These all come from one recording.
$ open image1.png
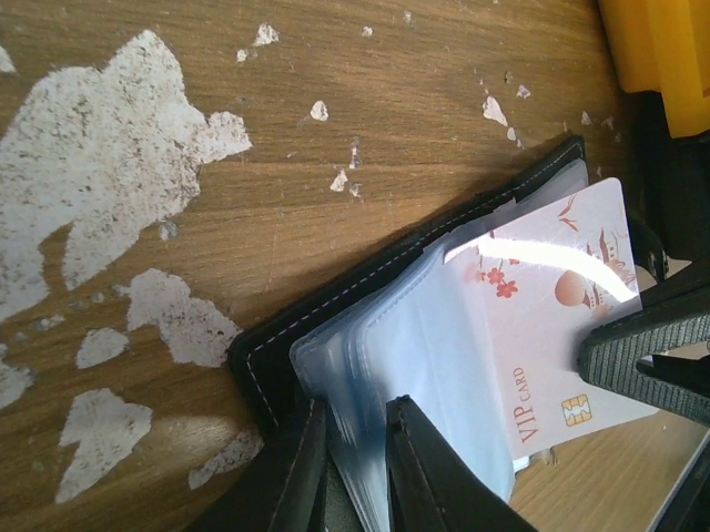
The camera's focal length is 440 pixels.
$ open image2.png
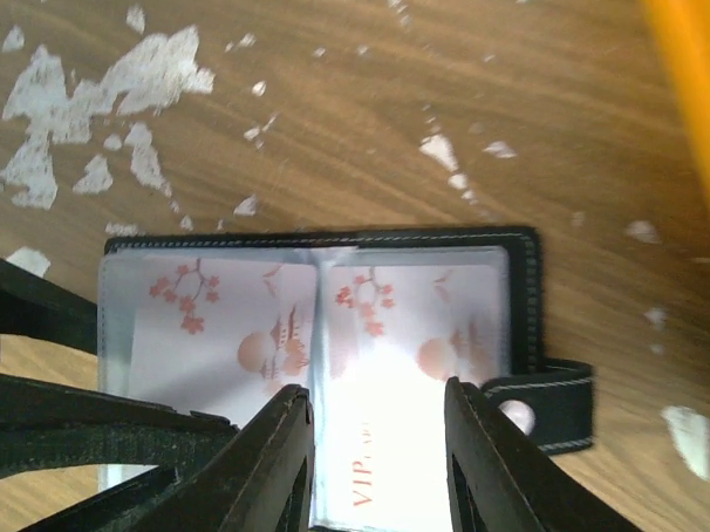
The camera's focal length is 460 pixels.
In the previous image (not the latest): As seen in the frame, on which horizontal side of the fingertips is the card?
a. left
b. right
b.
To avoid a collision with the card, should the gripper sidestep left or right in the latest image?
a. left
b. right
b.
